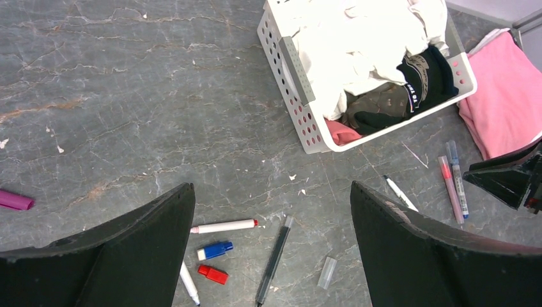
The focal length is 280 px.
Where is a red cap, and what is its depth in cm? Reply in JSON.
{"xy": [219, 276], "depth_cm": 31.3}
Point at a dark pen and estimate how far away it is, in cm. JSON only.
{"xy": [285, 229], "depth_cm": 35.7}
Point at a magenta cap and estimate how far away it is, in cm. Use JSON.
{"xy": [14, 201], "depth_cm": 26.2}
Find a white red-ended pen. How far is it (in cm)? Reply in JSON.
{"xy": [245, 224], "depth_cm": 33.7}
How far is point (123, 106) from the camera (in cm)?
31.6
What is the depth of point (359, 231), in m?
0.13
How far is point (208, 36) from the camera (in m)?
0.37
